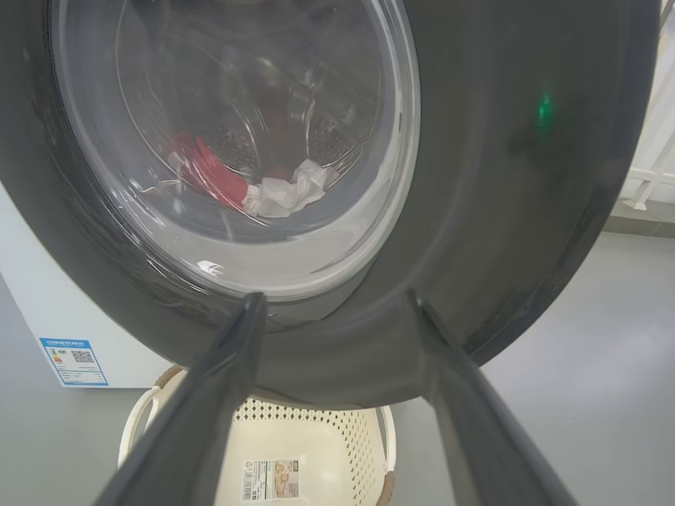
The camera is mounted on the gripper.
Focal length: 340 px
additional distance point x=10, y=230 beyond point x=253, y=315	0.276 m
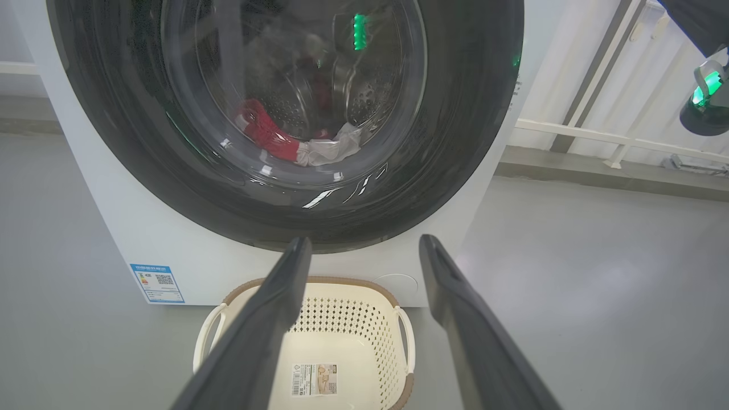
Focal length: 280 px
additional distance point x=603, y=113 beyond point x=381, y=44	1.106 m
